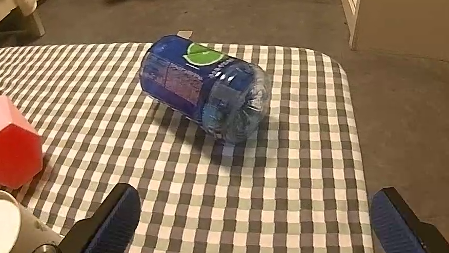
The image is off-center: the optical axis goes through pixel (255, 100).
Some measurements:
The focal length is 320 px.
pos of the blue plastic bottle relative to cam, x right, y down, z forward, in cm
[-3.9, -1.0, 24.4]

